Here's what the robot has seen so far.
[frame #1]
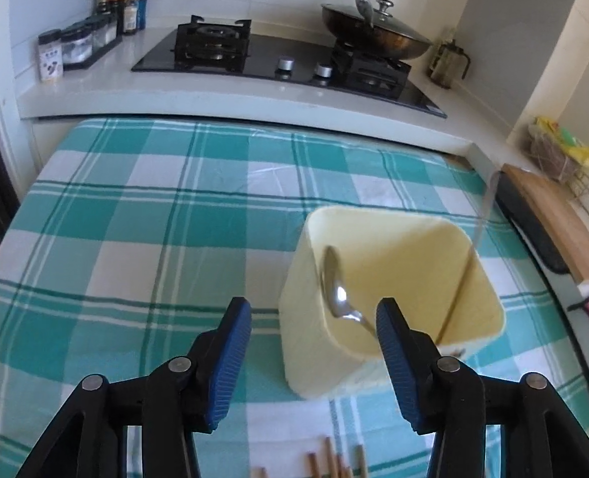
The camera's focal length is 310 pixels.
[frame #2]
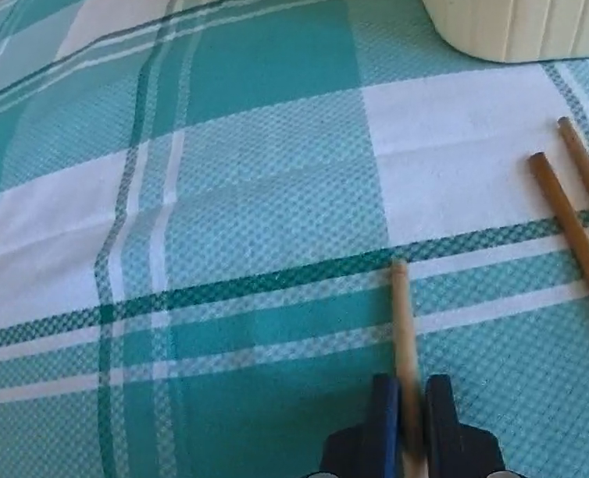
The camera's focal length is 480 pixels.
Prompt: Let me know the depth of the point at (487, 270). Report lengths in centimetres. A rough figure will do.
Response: 13

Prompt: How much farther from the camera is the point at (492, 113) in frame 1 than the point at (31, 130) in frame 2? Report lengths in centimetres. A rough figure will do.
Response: 55

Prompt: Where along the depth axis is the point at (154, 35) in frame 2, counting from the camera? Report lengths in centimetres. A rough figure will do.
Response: 24

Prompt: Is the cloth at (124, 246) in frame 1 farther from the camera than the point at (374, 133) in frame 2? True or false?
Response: True.

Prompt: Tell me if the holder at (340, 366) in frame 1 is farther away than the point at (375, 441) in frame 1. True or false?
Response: False.

